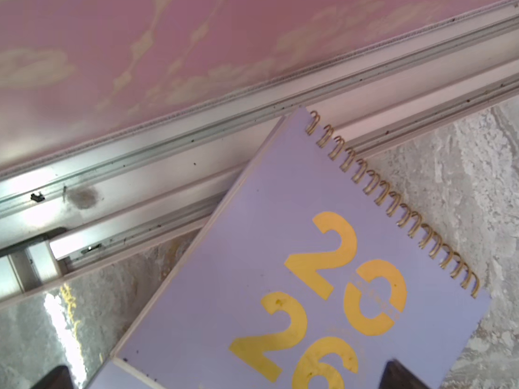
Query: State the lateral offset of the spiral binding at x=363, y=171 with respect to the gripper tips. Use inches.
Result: 2.7 inches right.
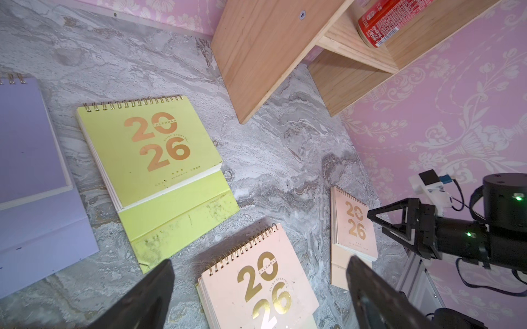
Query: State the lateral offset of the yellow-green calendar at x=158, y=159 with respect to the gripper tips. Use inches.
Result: 5.9 inches left.
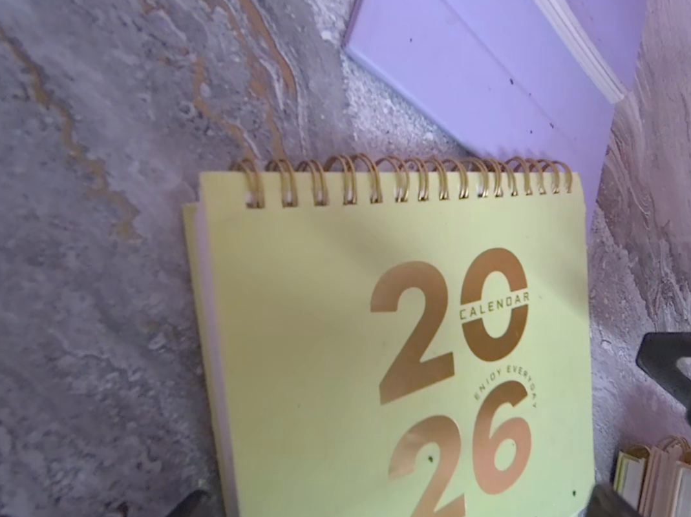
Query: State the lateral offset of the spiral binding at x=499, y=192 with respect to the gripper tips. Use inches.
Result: 1.3 inches right.
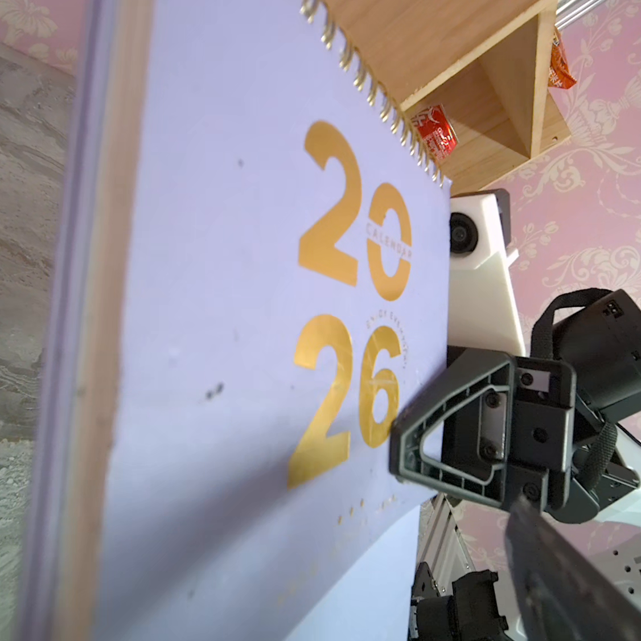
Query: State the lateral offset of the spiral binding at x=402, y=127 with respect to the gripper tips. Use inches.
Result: 0.8 inches right.
